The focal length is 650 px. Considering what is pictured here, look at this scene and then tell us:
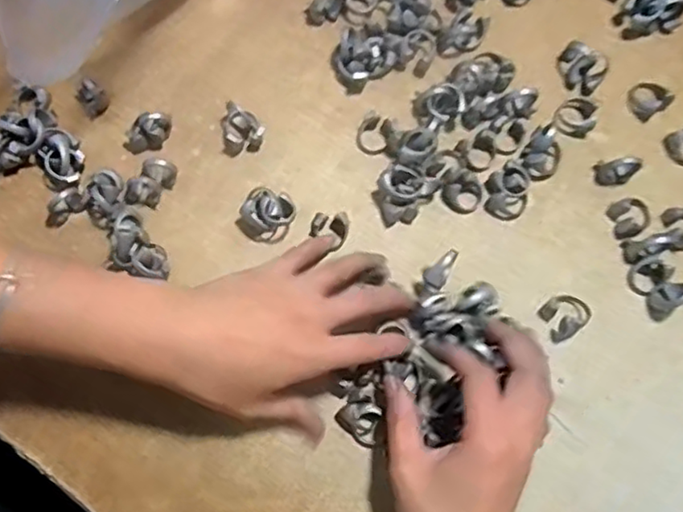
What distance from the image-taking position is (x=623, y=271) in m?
0.442

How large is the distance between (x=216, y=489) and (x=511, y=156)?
0.280 m

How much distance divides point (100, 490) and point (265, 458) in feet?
0.322

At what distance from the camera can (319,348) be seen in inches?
13.49

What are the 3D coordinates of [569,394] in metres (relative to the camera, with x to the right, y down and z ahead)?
(0.134, 0.086, 0.419)

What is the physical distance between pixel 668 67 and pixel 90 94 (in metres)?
0.383

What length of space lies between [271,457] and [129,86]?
255mm

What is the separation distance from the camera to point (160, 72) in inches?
16.59

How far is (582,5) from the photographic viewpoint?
19.10 inches

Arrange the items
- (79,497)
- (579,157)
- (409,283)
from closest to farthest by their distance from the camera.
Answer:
(79,497), (409,283), (579,157)

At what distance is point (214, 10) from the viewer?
439 millimetres

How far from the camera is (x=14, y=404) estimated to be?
14.06 inches

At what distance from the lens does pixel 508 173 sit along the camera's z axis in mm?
433

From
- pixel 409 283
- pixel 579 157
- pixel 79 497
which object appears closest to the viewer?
pixel 79 497

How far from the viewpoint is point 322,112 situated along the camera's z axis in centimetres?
43.5

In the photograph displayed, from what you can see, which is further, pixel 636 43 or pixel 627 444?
pixel 636 43

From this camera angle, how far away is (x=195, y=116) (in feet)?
1.374

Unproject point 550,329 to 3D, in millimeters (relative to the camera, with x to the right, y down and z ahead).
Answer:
(124, 47, 424)

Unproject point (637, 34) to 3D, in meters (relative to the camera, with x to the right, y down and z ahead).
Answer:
(0.192, -0.146, 0.483)

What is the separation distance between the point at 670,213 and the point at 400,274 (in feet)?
0.576

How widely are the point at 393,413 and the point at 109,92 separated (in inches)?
10.70

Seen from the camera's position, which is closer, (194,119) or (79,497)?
(79,497)

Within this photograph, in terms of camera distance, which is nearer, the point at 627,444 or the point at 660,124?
the point at 627,444
